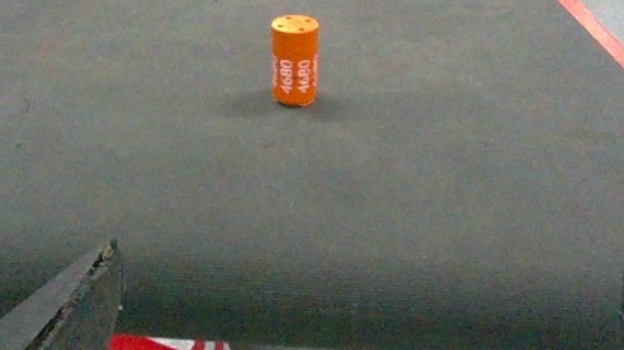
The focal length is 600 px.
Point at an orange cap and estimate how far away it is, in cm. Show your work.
Position in the image: (294, 59)
Edges: (294, 14), (294, 106)
Size in pixels = 106 − 14 = 92 px
Real size ≈ 9.1 cm
Distance from the camera = focal length × real size / size in pixels = 600 × 9.1 / 92 = 59.3 cm
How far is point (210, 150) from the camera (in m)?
0.53
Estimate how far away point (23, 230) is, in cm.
44.6
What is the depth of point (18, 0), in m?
0.87
